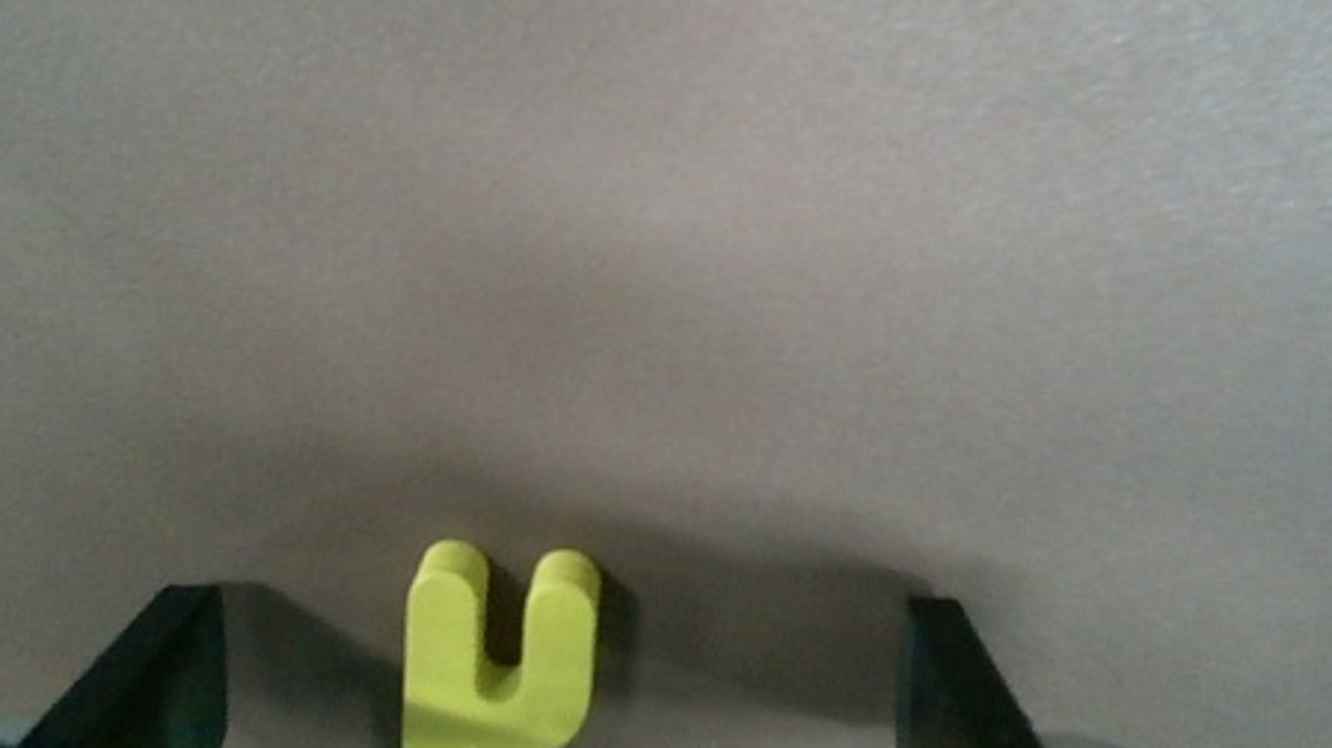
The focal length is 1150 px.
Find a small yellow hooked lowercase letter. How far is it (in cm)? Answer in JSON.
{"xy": [470, 707], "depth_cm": 14.2}
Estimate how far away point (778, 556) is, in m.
0.144
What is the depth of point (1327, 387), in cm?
13.7
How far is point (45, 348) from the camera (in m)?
0.141
